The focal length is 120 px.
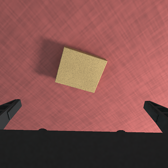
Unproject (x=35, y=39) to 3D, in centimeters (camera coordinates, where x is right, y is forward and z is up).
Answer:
(-9.9, 24.4, 9.0)

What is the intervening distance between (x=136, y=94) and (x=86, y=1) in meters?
0.23

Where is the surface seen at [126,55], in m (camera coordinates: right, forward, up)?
(0.091, 0.270, 0.062)

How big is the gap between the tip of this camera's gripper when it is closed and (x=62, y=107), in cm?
22.3

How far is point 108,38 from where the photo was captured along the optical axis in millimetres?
253

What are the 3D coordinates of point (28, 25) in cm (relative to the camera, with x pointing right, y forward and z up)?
(-10.8, 23.2, 11.4)

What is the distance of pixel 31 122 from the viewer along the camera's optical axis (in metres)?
0.33

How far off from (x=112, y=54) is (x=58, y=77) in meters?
0.12

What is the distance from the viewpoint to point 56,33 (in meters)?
0.24

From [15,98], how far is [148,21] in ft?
1.11

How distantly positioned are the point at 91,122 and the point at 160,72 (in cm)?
21.2

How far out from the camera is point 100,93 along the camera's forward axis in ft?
1.00

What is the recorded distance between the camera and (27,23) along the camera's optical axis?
23.1 cm

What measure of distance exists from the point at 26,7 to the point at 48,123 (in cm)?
27.7

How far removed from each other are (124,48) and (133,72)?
62mm

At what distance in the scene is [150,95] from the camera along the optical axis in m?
0.32

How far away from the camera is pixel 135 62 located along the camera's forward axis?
0.28 m

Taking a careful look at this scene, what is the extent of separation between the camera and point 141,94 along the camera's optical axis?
31.4 cm

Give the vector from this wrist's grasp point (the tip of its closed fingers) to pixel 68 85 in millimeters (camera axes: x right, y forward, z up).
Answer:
(-33, 162, 14)

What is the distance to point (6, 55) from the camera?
0.25 m

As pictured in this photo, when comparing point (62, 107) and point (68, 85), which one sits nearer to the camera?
point (68, 85)
